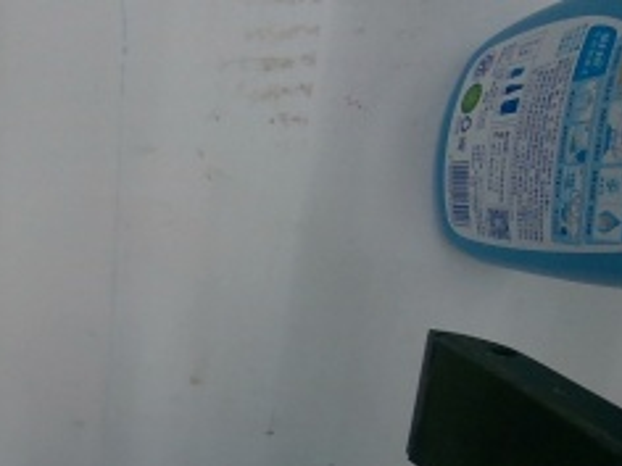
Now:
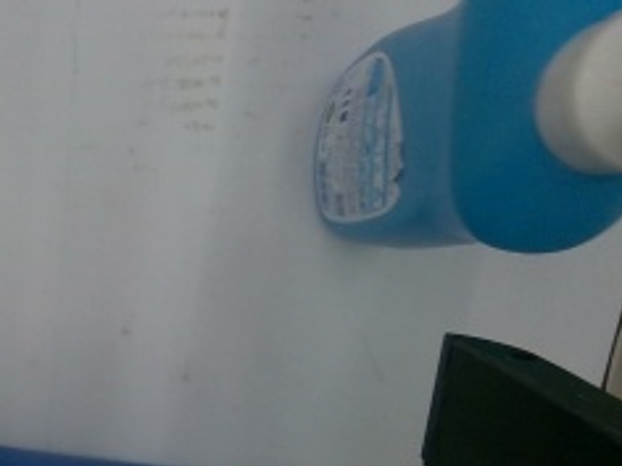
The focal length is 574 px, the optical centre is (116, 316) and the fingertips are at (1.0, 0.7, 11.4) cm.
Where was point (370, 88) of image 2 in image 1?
[581, 68]
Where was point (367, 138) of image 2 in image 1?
[580, 140]
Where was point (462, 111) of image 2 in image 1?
out of view
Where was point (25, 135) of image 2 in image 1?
[62, 136]
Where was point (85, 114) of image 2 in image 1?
[141, 107]
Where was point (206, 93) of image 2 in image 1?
[297, 76]
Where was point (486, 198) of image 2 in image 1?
out of view
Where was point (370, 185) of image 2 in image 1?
[587, 208]
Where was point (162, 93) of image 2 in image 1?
[239, 77]
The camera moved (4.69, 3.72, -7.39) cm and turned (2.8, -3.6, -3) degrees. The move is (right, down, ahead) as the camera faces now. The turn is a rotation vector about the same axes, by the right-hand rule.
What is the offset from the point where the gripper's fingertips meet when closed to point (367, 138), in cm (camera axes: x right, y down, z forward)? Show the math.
In image 1: (580, 140)
Lens distortion: small
With the camera's turn undone = (580, 140) rotated by (-2.8, 3.6, 3) degrees = (645, 188)
Disparity in x = 645 - 367 = 278 px
Pixels from centre = 645 - 116 = 529 px
Depth = (focal length × move right - pixels from centre × move ahead) / disparity = (574 × 4.69 - 529 × (-7.39)) / 278 = (2692.06 - (-3909.31)) / 278 = 6601.37 / 278 = 23.7 cm
Right of the camera = (x - centre x) × depth / focal length = (367 - 116) × 23.7 / 574 = 10.4 cm
Down from the camera = (y - centre y) × depth / focal length = (138 - 316) × 23.7 / 574 = -7.3 cm
Offset = (right, down, depth) - fingertips = (10.4, -7.3, 23.7) - (1.0, 0.7, 11.4) = (9.4, -8.0, 12.3) cm
If I closed now, would that point be between the fingertips? no
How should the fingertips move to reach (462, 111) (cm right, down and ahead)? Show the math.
In image 1: out of view, so can't triangulate
Depth by eye ≈ 16.3 cm
Right of the camera = (x - centre x) × depth / focal length = (462 - 116) × 16.3 / 574 = 9.8 cm
Down from the camera = (y - centre y) × depth / focal length = (111 - 316) × 16.3 / 574 = -5.8 cm
Offset = (right, down, depth) - fingertips = (9.8, -5.8, 16.3) - (1.0, 0.7, 11.4) = (8.8, -6.5, 4.9) cm
If I closed now, would that point be between the fingertips? no
